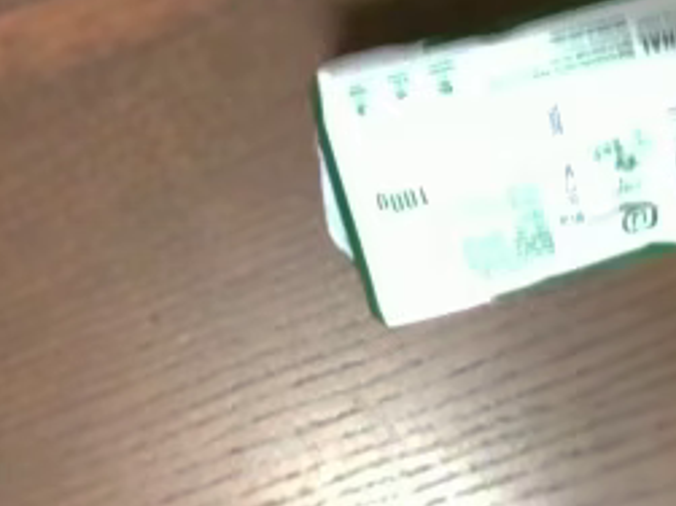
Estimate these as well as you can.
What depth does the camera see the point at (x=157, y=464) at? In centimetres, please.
Depth: 23.4cm.
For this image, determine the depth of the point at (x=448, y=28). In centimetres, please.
I'd say 19.9cm.
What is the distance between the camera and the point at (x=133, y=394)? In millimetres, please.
Somewhere near 231mm.
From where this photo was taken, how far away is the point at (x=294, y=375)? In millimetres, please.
About 223mm.
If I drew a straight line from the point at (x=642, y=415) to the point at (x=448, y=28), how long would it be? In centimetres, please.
Approximately 10.5cm.
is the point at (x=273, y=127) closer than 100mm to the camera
nope
